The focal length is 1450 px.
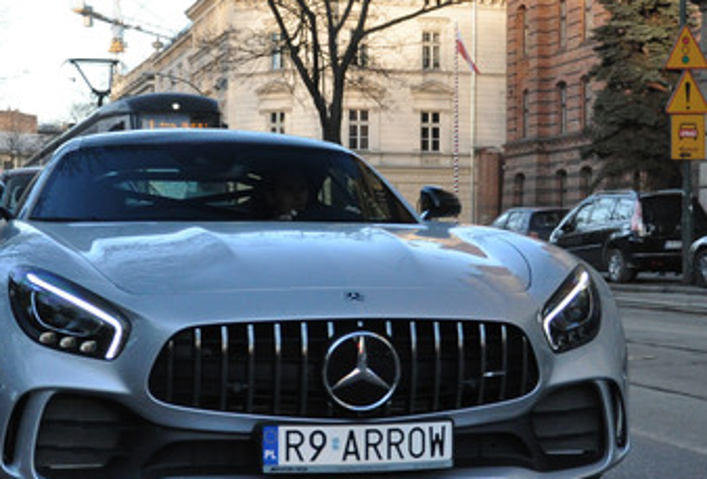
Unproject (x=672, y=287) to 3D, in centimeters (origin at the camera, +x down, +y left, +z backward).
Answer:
(77, -504, -2315)

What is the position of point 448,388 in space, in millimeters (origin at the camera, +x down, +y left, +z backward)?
(440, -281, -4293)

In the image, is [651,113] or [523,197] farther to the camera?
[523,197]

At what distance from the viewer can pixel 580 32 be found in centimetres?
5213

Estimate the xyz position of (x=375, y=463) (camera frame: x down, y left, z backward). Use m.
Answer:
(0.65, -0.06, -4.18)

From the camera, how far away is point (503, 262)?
4.86 meters

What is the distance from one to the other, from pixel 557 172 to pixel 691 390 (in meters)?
45.4

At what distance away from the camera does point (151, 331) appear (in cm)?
415

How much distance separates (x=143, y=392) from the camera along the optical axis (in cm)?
412

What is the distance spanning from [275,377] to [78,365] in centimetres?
58

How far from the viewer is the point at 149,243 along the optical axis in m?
4.84

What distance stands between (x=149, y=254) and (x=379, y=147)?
68.0m

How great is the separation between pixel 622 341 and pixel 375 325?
965 millimetres

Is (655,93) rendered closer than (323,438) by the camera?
No

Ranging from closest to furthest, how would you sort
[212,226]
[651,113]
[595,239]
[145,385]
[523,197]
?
[145,385], [212,226], [595,239], [651,113], [523,197]

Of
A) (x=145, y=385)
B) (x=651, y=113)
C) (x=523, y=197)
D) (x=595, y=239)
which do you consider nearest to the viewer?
(x=145, y=385)

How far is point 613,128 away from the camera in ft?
138

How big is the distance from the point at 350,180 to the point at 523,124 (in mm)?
50558

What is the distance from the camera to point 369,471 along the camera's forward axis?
4.21 m

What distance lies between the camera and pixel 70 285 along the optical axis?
4384 millimetres

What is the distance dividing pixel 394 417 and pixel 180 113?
2198cm

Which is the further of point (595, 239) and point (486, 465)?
point (595, 239)

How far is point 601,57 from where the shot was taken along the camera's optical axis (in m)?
43.2
